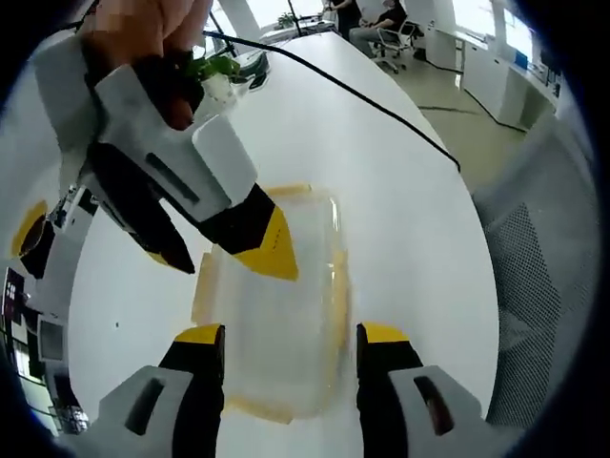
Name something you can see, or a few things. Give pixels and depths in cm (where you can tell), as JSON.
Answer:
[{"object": "clear plastic container", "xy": [276, 315]}, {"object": "black cable", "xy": [371, 101]}, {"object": "mesh chair", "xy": [534, 277]}, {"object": "white table", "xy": [381, 181], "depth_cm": 23.5}]

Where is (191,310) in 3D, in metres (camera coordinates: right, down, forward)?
(-0.143, 0.104, 0.222)

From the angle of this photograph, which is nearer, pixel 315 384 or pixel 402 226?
pixel 315 384

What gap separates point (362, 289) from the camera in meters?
0.185

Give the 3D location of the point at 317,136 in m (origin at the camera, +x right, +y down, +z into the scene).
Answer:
(0.029, -0.154, 0.306)

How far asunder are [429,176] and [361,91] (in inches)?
10.85

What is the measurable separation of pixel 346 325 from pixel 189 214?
0.166 m

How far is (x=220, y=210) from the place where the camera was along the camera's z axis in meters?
0.064

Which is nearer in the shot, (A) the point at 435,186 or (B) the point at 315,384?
(B) the point at 315,384

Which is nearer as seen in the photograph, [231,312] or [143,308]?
[231,312]

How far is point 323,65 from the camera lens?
0.491 metres

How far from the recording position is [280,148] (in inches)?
12.43

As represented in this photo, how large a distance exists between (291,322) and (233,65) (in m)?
0.642

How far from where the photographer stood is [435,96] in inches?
56.99

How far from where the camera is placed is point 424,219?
19.7cm

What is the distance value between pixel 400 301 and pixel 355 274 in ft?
0.176

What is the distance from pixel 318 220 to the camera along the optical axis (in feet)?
0.765

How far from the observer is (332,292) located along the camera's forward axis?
19.2cm
